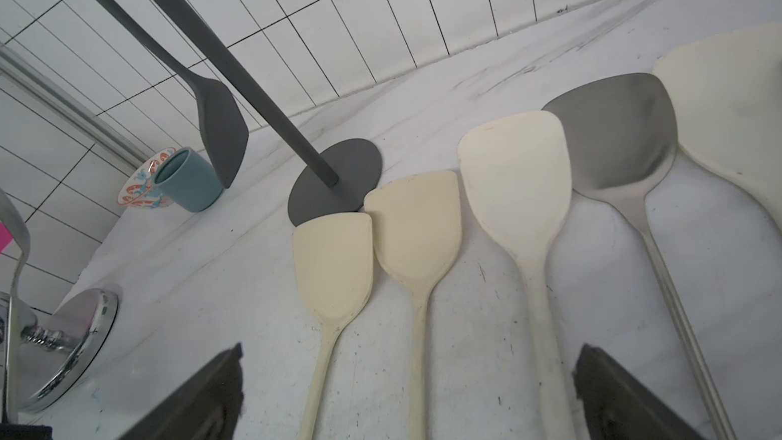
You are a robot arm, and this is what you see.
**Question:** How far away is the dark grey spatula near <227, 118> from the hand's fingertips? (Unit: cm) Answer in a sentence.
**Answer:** The dark grey spatula near <227, 118> sits 33.9 cm from the gripper's fingertips.

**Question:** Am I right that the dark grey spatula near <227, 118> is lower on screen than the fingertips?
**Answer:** No.

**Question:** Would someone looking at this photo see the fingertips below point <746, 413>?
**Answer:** No.

